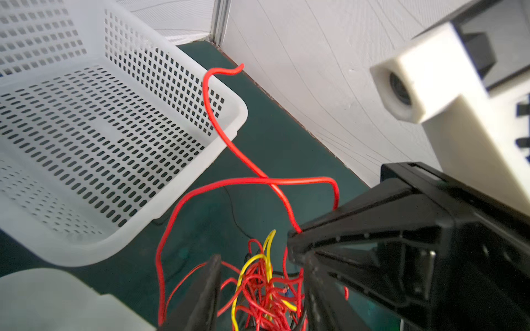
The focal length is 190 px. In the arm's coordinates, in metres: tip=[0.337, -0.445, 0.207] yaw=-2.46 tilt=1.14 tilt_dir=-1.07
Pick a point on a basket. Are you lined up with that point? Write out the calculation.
Basket: at (109, 138)
Spot straight below the gripper: (204, 291)
Offset right in the image ≈ -0.177 m
Offset up in the image ≈ 0.181 m
Image right, in the arm's axes = (cos(yaw), sin(yaw)) = (cos(-2.46), sin(-2.46)) = (-0.777, -0.630)
Image up, in the arm's axes = (-sin(yaw), cos(yaw)) = (0.630, -0.777)
Move = offset right × image right + offset up × image up = -0.177 × (-0.777, -0.630) + 0.181 × (0.630, -0.777) = (0.252, -0.029) m
Goal = tip + move = (0.337, -0.445) + (0.252, -0.029) = (0.589, -0.474) m
Distance to move = √(0.252² + (-0.029)²) = 0.254 m
Lined up (within 0.02 m)? 0.254 ≥ 0.02, so no
